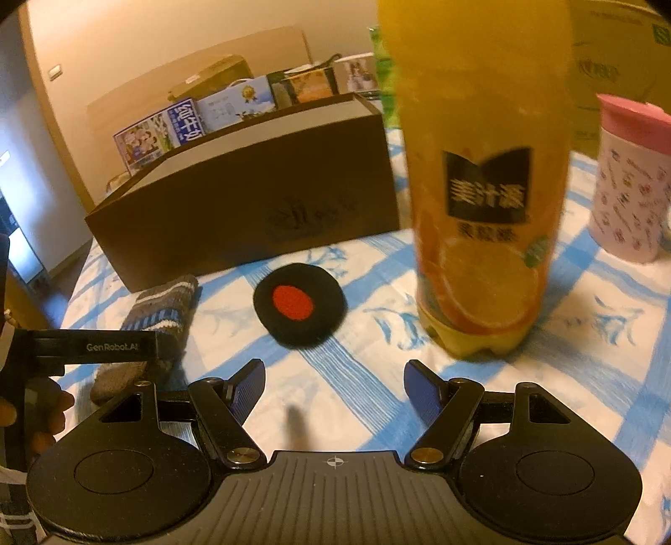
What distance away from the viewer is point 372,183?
26.8 cm

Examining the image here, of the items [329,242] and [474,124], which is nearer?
[474,124]

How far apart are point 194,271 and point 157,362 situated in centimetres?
14.4

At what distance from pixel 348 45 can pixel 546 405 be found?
5.916ft

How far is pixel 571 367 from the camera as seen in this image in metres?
0.148

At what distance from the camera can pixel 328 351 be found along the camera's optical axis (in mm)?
209

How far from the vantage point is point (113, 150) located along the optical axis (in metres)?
1.251

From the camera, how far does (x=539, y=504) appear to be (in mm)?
39

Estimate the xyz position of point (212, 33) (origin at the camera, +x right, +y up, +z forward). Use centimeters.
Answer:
(-69.7, 145.4, 123.3)

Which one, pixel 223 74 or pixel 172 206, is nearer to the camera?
pixel 172 206

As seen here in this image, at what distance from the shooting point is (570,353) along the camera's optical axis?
0.155 m

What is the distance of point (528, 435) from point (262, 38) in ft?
6.763

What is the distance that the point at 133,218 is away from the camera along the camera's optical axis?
0.899 ft

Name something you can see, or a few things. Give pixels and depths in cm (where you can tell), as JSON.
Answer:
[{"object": "brown box", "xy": [252, 201], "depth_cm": 27.4}, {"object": "sock", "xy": [168, 310], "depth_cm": 25.2}, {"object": "pink-lidded cup", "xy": [629, 180]}, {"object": "tall orange juice bottle", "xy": [482, 210], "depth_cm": 11.4}]

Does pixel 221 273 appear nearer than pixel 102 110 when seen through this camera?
Yes

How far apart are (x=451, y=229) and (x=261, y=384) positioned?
111mm

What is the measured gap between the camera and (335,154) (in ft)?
0.818

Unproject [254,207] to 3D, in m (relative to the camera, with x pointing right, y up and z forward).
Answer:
(-0.075, 0.075, 0.278)
